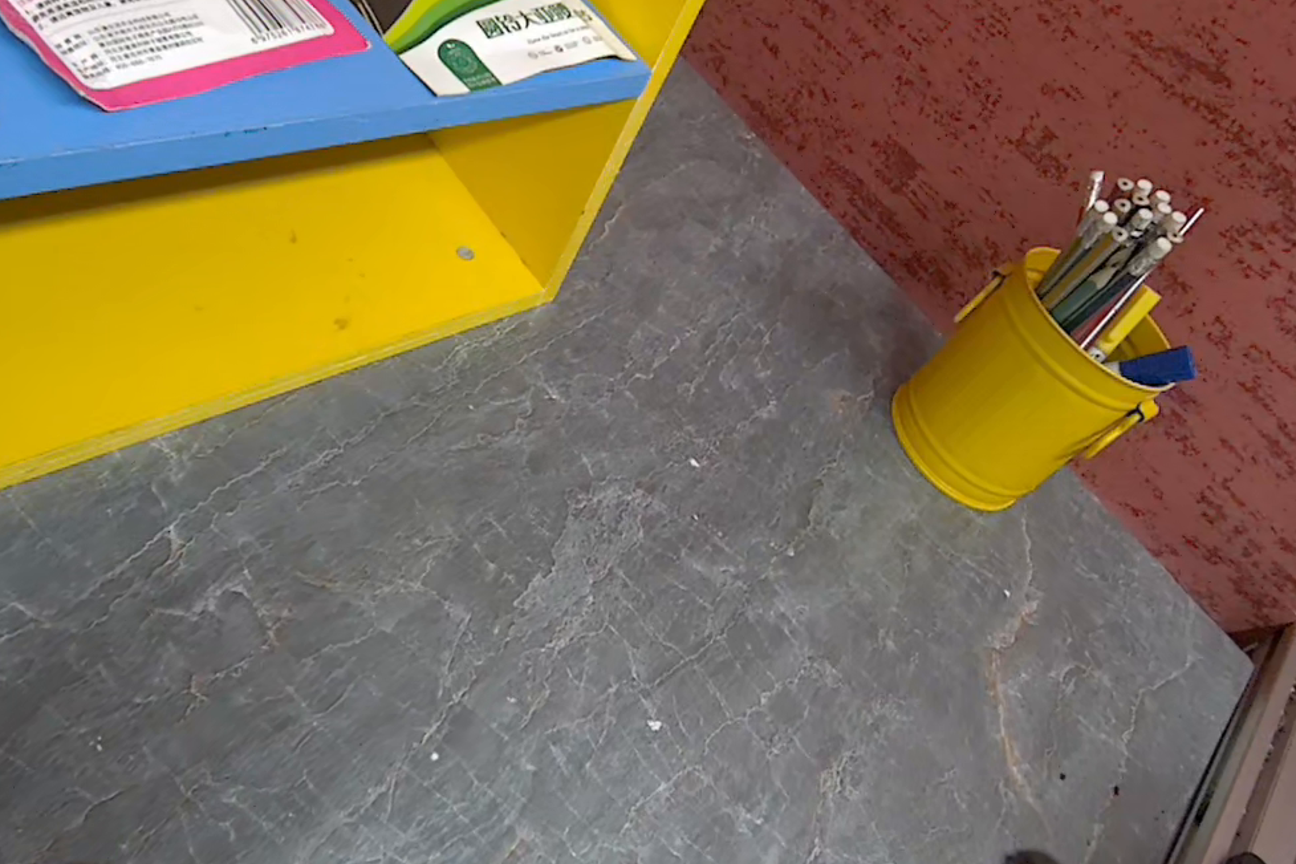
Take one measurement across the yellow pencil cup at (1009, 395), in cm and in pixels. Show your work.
True size ≈ 10.9 cm
Edge pixels: (917, 465), (1076, 345)
Apparent size = √((1076 − 917)² + (465 − 345)²) = 199 px
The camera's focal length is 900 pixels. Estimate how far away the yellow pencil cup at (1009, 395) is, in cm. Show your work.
Distance from the camera = focal length × true size ÷ apparent size = 900 × 10.9 ÷ 199 = 49.3 cm
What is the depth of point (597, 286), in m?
0.523
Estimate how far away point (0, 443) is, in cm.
33.2
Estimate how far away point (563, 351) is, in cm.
48.1
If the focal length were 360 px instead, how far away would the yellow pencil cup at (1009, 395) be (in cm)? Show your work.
Distance from the camera = focal length × true size ÷ apparent size = 360 × 10.9 ÷ 199 = 19.7 cm
